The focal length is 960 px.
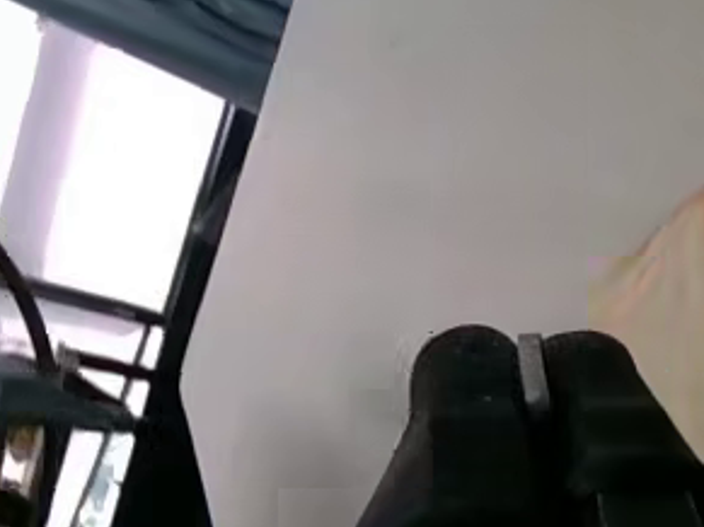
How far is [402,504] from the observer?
0.068 m

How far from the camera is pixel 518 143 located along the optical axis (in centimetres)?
23.8

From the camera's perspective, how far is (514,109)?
0.246 meters

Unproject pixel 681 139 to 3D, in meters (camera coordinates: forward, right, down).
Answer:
(0.172, 0.061, -0.023)

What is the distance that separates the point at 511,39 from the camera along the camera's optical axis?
0.848 ft

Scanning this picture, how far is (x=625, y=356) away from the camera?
9.0cm

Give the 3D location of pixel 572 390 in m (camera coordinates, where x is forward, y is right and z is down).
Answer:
(0.081, 0.019, 0.011)

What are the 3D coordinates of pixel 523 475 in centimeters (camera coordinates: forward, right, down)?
(6.9, 1.3, 1.6)

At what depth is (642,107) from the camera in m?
0.187

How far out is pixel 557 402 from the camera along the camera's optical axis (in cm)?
8.3

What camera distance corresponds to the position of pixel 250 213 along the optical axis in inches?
22.02

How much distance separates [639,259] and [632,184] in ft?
0.099

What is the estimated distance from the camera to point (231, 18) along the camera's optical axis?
1.386 metres
